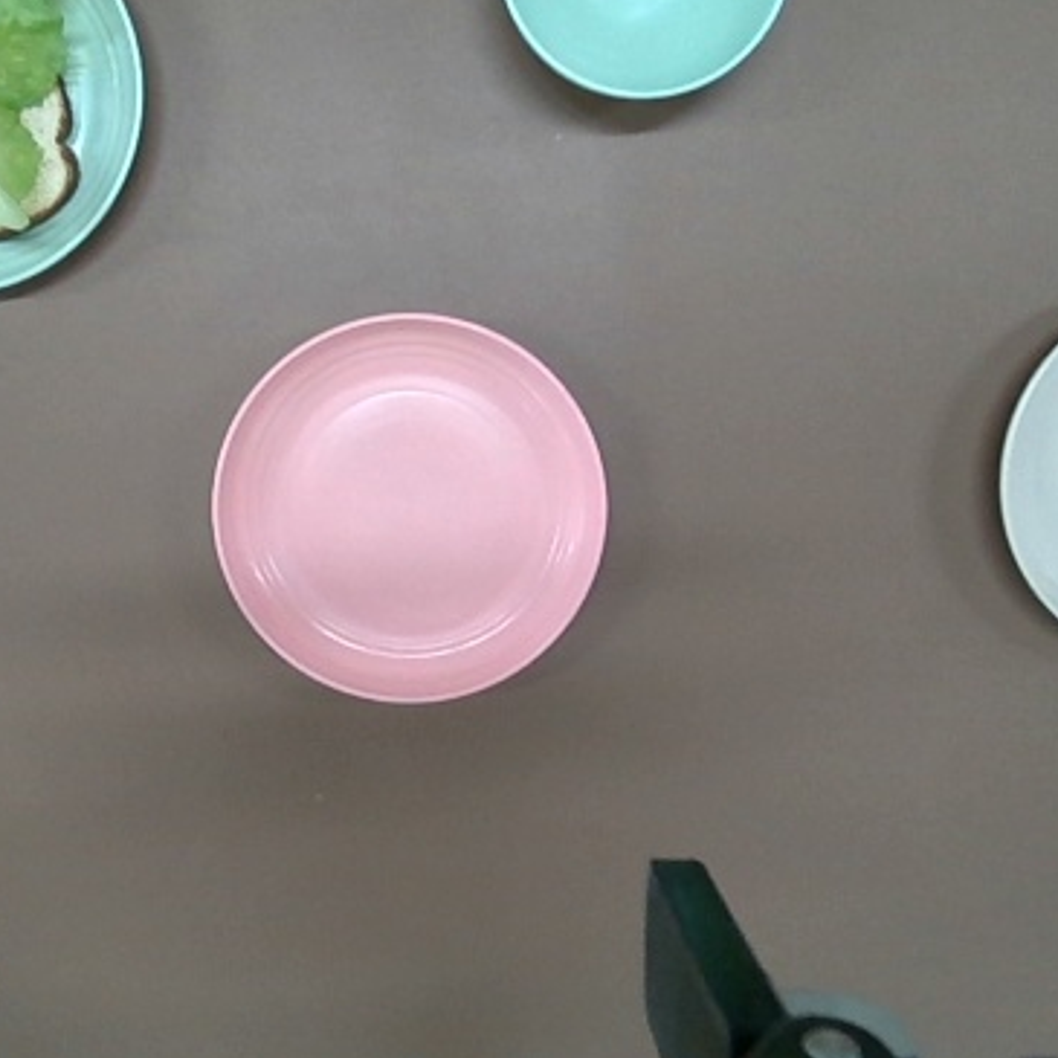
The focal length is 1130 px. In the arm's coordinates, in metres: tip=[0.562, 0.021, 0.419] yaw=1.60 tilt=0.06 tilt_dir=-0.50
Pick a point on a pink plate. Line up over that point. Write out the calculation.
Pink plate: pixel (410, 491)
Going straight down, the gripper lands at: (394, 467)
Gap right in the image ≈ 0.008 m
Gap up in the image ≈ -0.012 m
Image right, in the arm's axes = (cos(yaw), sin(yaw)) = (cos(1.60), sin(1.60)) = (-0.029, 1.000)
Image up, in the arm's axes = (-sin(yaw), cos(yaw)) = (-1.000, -0.029)
Move = gap right × image right + gap up × image up = 0.008 × (-0.029, 1.000) + (-0.012) × (-1.000, -0.029) = (0.012, 0.008) m
New position = tip + move = (0.562, 0.021) + (0.012, 0.008) = (0.574, 0.029) m
Length of the move = √(0.012² + 0.008²) = 0.014 m
Already lined up (within 0.02 m)? 0.014 < 0.02, so yes
